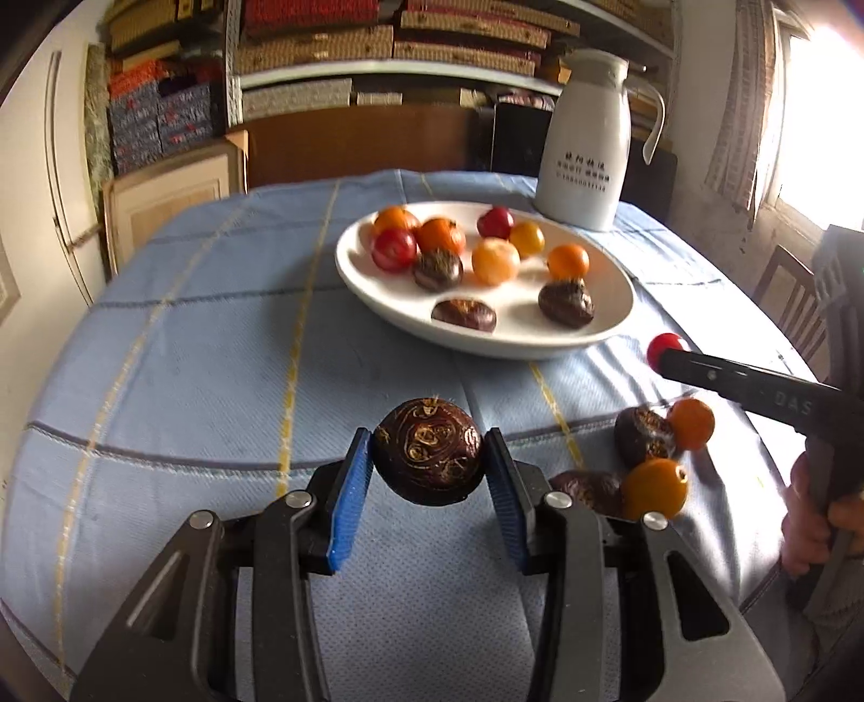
Input: Sweeping your gaze up the frame from its lower edge, which would you notice first, the white thermos jug or the dark fruit at (x=427, y=442)?
Output: the dark fruit
Input: In a copy of this image mirrored top-to-bottom, is the red fruit at (x=394, y=247) to the left or right of the white thermos jug?
Output: left
Input: Pushing it away from the image centre, which direction does the white thermos jug go: right or left?
Output: right
Input: If pixels are streamed from the bottom row upward, does the dark fruit at (x=427, y=442) arrive after the white thermos jug?
Output: no
